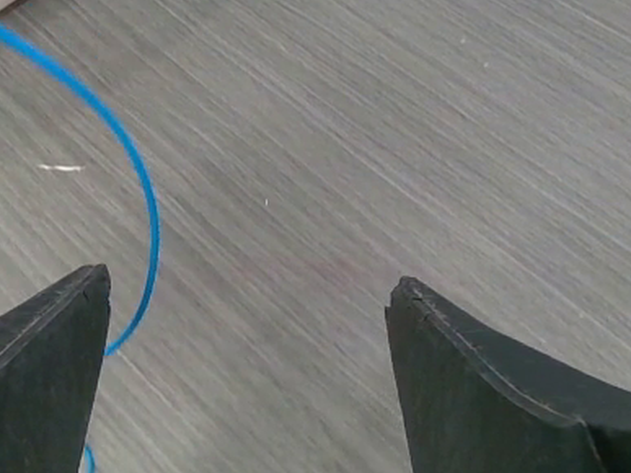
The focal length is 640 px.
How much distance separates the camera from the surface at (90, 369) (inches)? 5.2 inches
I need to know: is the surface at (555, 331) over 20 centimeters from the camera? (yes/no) yes
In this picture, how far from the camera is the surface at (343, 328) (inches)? 12.1 inches
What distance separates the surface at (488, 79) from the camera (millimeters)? 371 millimeters
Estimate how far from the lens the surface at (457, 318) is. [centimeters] 11.8 centimeters
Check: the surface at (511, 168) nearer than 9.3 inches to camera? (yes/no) no
